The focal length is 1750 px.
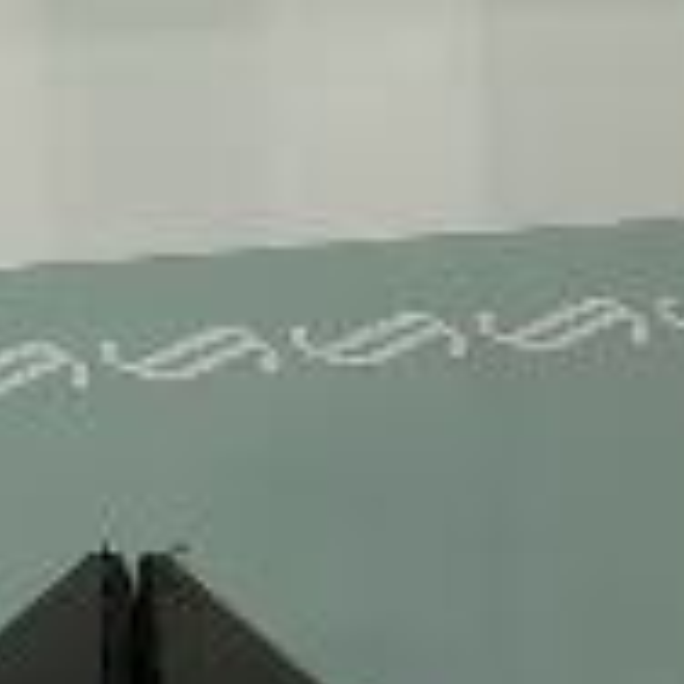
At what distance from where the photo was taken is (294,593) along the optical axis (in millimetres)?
328

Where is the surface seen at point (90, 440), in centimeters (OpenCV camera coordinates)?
(-4.5, 1.8, 31.5)

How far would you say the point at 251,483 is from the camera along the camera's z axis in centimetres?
32.2

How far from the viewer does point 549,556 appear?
338 millimetres

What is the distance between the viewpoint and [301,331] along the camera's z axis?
31.9cm

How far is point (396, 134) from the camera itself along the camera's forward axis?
315 mm

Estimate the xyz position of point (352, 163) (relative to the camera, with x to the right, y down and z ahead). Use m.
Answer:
(0.002, -0.032, 0.314)

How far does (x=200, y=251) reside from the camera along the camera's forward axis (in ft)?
1.022

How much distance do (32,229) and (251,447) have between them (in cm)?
5.7

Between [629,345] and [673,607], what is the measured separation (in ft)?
0.173

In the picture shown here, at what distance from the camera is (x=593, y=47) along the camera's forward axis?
0.320 meters

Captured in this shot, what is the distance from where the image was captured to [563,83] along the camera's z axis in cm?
32.0

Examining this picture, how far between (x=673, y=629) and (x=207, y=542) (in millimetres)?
93

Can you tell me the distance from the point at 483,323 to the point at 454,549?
0.142ft

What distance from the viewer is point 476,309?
1.069ft

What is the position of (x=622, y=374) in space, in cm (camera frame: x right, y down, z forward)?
(5.2, 0.6, 33.4)

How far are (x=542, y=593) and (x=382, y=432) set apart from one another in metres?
0.045

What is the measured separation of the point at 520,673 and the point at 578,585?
20 millimetres
